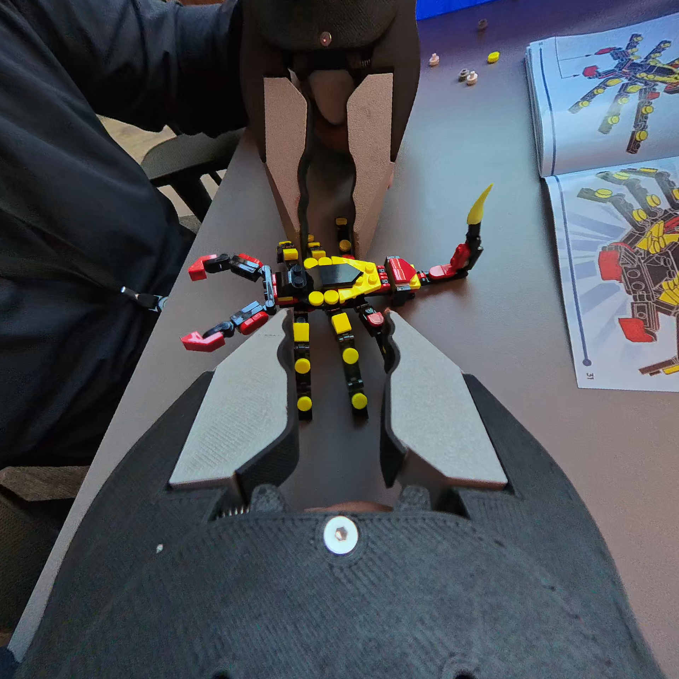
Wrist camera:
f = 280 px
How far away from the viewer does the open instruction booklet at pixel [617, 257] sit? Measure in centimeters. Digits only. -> 14.1
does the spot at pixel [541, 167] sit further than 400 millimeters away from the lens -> no
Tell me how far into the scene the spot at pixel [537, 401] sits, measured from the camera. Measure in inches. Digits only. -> 5.2
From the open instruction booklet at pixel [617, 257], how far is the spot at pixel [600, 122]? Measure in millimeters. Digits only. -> 91
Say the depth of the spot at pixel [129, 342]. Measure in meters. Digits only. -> 0.300
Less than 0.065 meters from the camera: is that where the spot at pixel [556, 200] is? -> no
